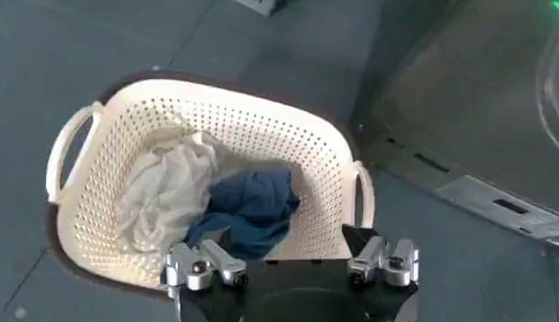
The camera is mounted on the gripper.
What distance separates the crumpled pale cloth seen at (163, 198) from the camera in centimetres? A rough figure will do. Answer in JSON. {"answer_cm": 51}
Depth reading at the dark blue garment seen at (249, 207) in centimetres? A rough figure will do. Answer in JSON. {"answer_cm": 58}
Any idea how far the spot at (427, 271) is from the dark blue garment seen at (249, 207) in centimetres? A rough figure will do. Answer in JSON. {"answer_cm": 52}
Tell me the distance between the camera and the spot at (291, 121). (in centimetres) A rough figure will do. Answer in JSON. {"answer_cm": 53}
